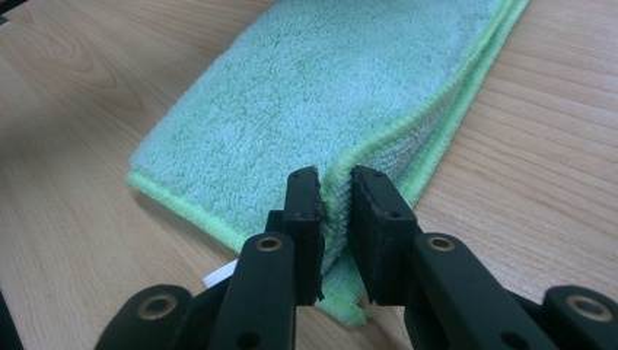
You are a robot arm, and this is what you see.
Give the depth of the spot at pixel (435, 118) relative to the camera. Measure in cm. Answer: 11.6
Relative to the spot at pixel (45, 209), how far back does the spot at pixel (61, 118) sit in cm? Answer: 4.3
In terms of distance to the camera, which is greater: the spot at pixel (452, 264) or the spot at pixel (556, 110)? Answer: spot at pixel (556, 110)
